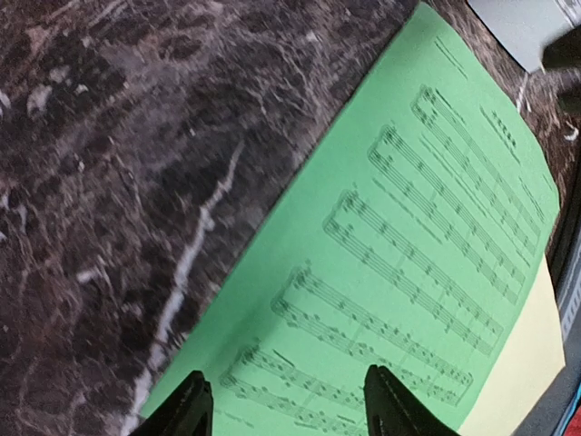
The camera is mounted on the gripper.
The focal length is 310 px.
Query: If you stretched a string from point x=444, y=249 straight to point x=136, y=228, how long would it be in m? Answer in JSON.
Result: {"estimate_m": 0.16}
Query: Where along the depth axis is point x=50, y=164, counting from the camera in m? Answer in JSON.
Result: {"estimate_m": 0.11}
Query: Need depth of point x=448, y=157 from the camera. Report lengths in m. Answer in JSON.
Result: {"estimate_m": 0.16}
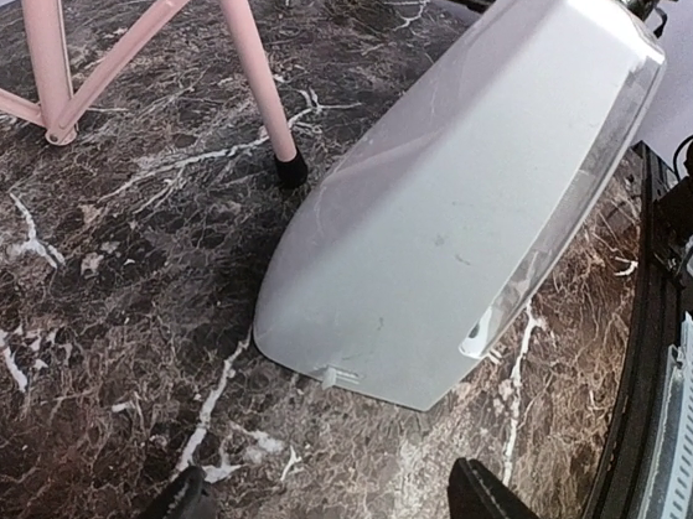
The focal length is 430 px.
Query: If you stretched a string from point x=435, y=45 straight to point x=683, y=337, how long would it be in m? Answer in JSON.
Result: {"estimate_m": 0.44}
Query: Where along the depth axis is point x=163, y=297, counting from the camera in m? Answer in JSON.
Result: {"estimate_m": 0.21}
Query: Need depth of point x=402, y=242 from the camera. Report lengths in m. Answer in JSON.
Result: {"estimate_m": 0.14}
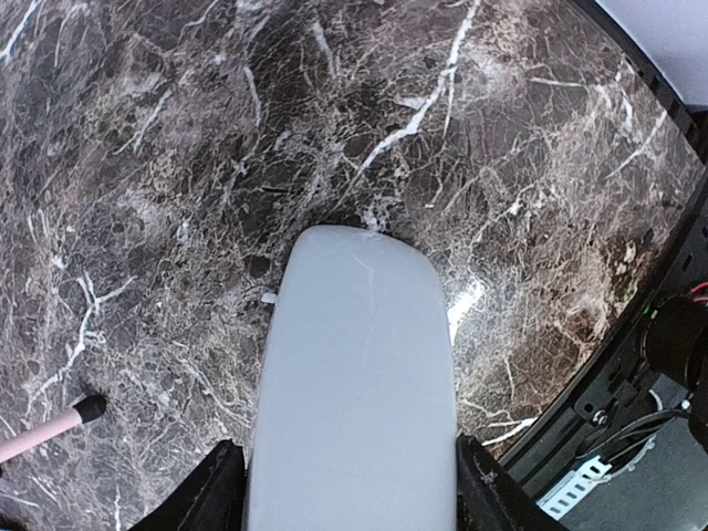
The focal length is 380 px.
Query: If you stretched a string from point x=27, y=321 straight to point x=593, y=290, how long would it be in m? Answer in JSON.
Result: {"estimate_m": 0.47}
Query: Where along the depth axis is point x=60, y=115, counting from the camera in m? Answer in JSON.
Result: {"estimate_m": 0.22}
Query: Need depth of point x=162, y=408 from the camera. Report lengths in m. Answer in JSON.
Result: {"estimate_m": 0.26}
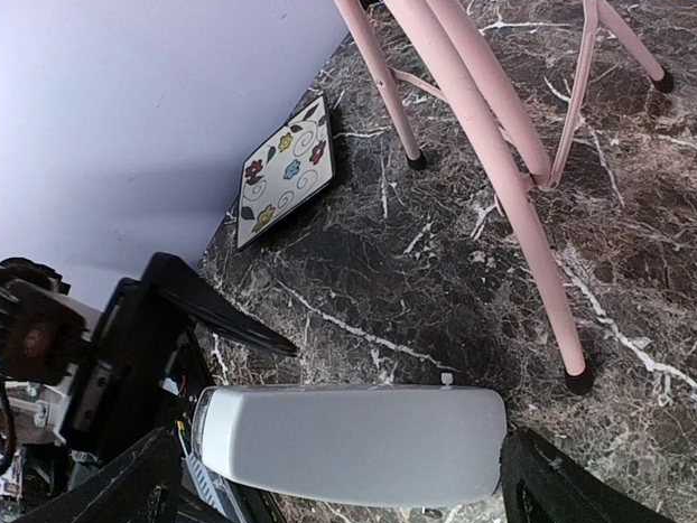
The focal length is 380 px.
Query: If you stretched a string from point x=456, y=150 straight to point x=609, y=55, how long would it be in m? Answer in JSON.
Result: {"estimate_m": 0.20}
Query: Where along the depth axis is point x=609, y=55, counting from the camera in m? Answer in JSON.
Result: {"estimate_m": 0.28}
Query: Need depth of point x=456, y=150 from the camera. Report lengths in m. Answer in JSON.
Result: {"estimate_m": 0.38}
